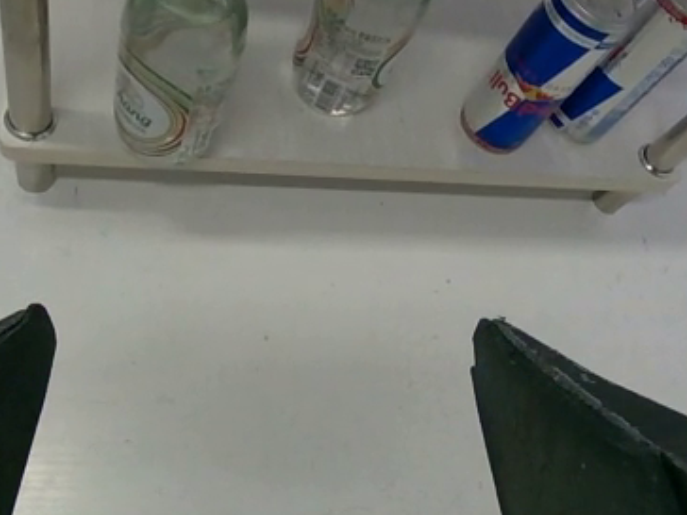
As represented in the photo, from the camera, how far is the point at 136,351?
460 mm

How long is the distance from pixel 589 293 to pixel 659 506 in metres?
0.543

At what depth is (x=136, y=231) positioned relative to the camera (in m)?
0.495

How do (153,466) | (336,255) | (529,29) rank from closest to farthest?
(153,466)
(529,29)
(336,255)

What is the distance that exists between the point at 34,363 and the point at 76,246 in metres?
0.360

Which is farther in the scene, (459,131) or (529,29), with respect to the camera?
(459,131)

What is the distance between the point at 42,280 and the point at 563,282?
38.8cm

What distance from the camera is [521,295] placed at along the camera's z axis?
0.575m

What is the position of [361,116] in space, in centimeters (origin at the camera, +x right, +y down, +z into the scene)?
(1.2, -9.9, 51.5)

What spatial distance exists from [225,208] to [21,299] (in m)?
0.152

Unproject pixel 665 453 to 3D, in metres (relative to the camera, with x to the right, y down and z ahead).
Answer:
(0.035, 0.022, 0.084)

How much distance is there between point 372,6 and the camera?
41.8 cm

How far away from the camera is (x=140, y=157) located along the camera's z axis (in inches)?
17.44

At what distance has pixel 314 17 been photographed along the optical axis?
45.1 cm

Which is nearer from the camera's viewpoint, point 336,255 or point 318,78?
point 318,78

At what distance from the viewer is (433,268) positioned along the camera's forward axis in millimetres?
559

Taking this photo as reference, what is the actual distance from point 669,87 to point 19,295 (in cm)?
62.5

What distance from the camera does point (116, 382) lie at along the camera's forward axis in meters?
0.449

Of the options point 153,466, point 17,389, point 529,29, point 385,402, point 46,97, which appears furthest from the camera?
point 385,402

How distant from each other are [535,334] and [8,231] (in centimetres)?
38.1

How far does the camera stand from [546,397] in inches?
4.39

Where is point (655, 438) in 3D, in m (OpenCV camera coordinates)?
(0.036, 0.021, 0.089)

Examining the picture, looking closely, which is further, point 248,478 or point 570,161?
point 570,161
